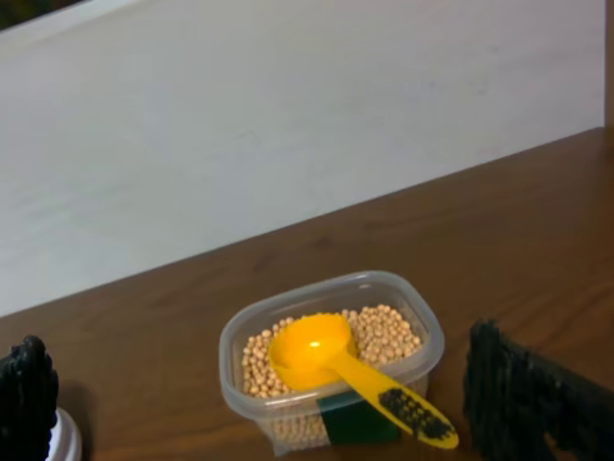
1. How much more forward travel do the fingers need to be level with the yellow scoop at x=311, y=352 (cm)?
18.6 cm
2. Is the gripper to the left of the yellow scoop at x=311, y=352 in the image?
yes
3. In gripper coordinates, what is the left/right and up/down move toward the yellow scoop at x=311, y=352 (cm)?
right 4.8 cm, then down 15.4 cm
